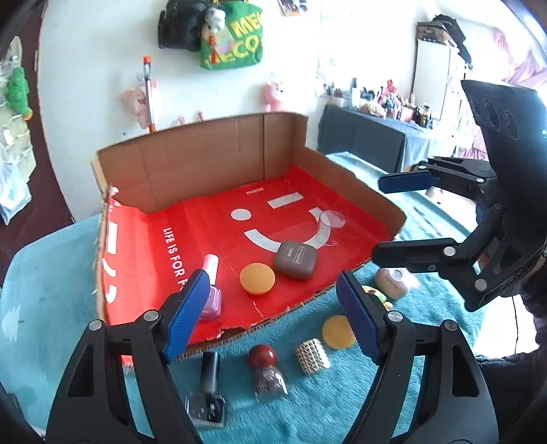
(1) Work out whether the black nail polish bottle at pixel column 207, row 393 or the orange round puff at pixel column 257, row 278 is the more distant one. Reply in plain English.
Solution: That's the orange round puff.
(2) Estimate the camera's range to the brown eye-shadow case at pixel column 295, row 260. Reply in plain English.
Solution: 23.7cm, roughly.
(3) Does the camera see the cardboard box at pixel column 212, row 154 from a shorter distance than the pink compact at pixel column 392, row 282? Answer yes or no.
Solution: no
